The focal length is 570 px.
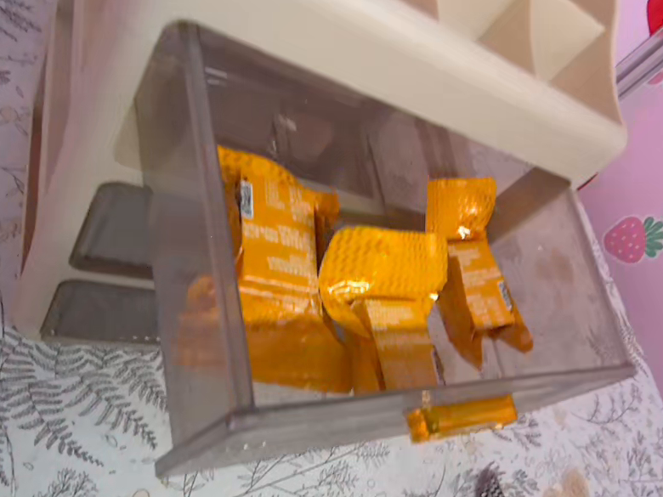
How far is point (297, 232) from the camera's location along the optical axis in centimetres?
20.9

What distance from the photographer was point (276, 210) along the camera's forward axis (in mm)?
208

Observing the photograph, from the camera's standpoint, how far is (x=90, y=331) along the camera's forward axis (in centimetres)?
31.1

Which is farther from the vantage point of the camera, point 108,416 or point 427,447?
point 427,447

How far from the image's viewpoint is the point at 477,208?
0.270 m

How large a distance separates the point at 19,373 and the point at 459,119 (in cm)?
25.4

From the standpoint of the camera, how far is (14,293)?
0.331m

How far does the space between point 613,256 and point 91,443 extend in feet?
2.396

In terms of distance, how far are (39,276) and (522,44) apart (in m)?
0.226

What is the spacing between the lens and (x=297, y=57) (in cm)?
17.8

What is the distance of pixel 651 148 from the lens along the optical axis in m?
0.768

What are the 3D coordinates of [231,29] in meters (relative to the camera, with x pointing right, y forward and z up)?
(-0.026, 0.168, 0.056)

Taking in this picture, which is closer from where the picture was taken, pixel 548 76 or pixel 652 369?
pixel 548 76

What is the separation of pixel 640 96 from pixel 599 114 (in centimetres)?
64.6

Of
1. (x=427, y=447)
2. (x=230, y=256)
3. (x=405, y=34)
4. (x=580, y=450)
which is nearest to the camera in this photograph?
(x=230, y=256)

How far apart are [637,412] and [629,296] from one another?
0.713 feet

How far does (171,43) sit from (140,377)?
8.83 inches

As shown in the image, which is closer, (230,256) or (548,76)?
(230,256)

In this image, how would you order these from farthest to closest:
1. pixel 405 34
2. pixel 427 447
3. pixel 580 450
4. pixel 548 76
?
pixel 580 450 > pixel 427 447 > pixel 548 76 > pixel 405 34

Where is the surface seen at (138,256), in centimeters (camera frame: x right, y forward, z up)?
(-8.0, 25.4, -0.5)

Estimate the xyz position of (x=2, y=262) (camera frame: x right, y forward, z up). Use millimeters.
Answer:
(-177, 336, -9)

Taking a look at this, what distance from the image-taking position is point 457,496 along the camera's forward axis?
16.29 inches

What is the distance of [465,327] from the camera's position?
24.4cm
